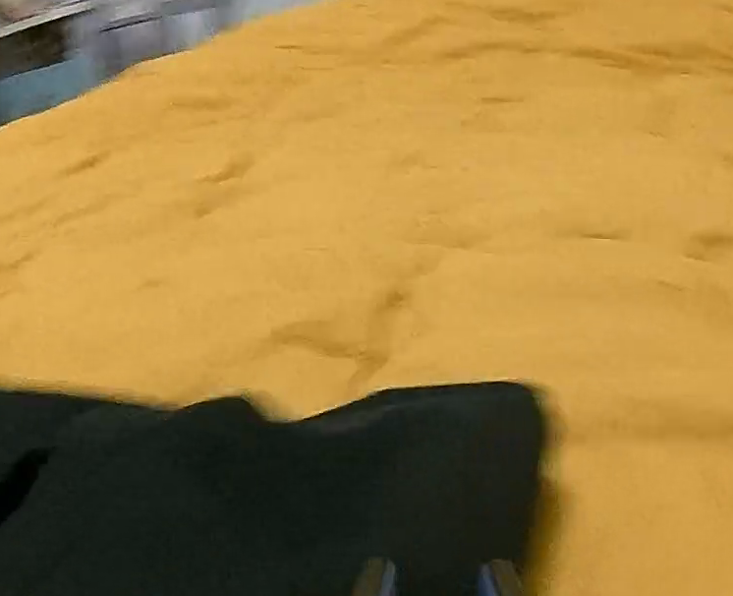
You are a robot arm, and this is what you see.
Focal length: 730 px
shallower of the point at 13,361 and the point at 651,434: The point at 651,434.
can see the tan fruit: No.
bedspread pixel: 643,253
